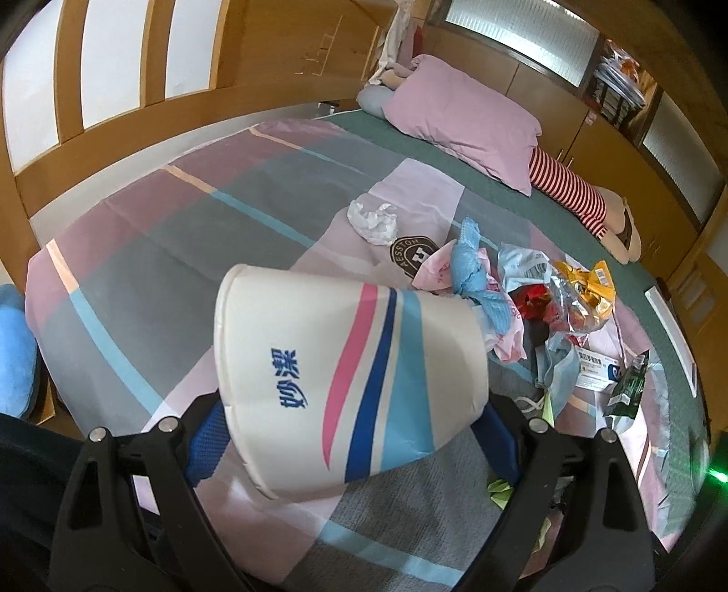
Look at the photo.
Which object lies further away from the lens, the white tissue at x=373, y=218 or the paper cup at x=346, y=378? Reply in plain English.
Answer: Comparing how far the white tissue at x=373, y=218 and the paper cup at x=346, y=378 are from the camera, the farther is the white tissue.
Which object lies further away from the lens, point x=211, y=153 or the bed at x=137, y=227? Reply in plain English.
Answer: Comparing how far point x=211, y=153 and the bed at x=137, y=227 are from the camera, the farther is point x=211, y=153.
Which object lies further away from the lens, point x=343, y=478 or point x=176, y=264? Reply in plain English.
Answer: Comparing how far point x=343, y=478 and point x=176, y=264 are from the camera, the farther is point x=176, y=264.
